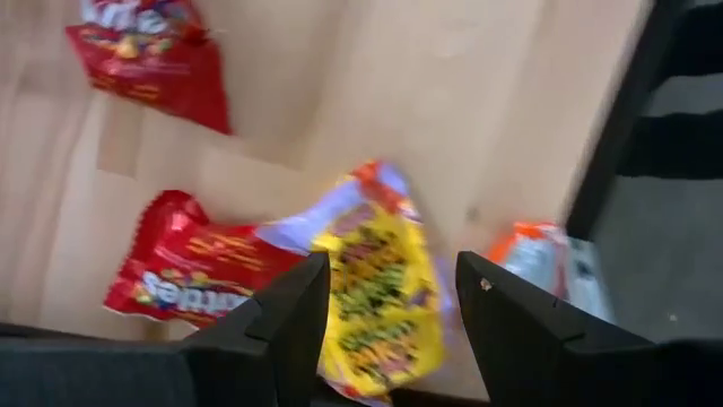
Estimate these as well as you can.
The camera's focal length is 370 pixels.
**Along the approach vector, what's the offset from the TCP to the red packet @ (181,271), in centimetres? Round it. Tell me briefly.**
4 cm or so.

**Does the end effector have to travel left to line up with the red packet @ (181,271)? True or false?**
true

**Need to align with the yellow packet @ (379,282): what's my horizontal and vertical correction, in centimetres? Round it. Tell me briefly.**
0 cm left and 3 cm down, roughly.

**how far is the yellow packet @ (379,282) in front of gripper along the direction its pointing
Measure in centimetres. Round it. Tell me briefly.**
4 cm.

